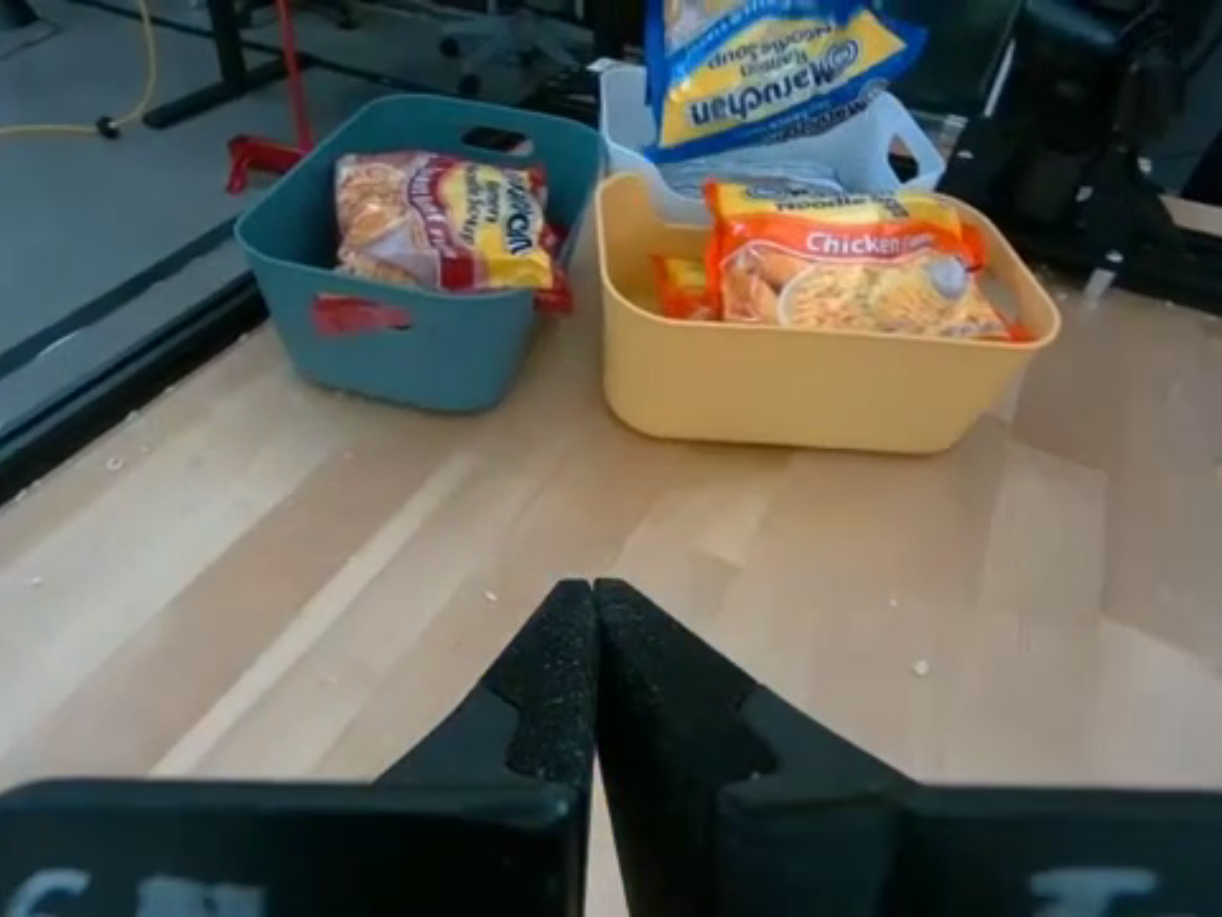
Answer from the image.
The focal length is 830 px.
Tip to tip, the orange chicken noodle pack near x=849, y=263 measures about 128 mm.
Measured from the camera, the yellow bin near x=709, y=380 is 381 mm away.
The picture puts the orange chicken noodle pack near x=849, y=263 at a depth of 382 mm.
